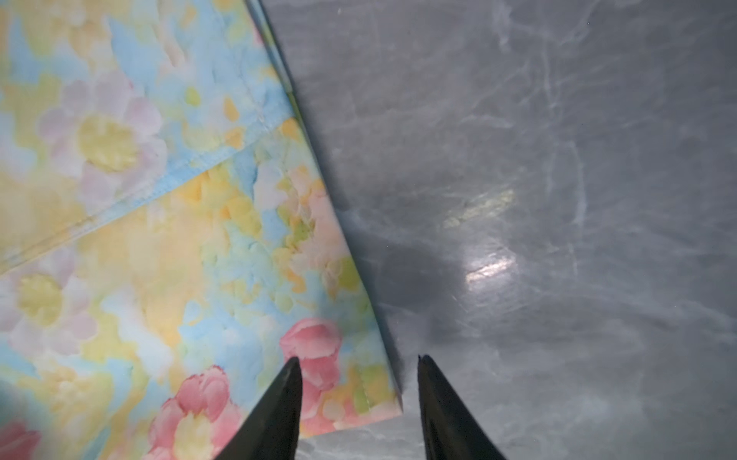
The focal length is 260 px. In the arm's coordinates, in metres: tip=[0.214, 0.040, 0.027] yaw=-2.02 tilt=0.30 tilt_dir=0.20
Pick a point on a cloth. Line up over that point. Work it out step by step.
Cloth: at (180, 275)
Spot straight below the gripper: (361, 348)
Gap right in the image ≈ -0.076 m
Gap up in the image ≈ 0.026 m
Image right, in the arm's axes = (cos(yaw), sin(yaw)) = (cos(-2.02), sin(-2.02)) = (-0.434, -0.901)
Image up, in the arm's axes = (-sin(yaw), cos(yaw)) = (0.901, -0.434)
Move = gap right × image right + gap up × image up = -0.076 × (-0.434, -0.901) + 0.026 × (0.901, -0.434) = (0.056, 0.057) m
Target = tip + move = (0.214, 0.040) + (0.056, 0.057) = (0.270, 0.097) m
Length of the move = √(0.056² + 0.057²) = 0.080 m
Lined up to begin with (within 0.02 m)? 0.080 ≥ 0.02, so no
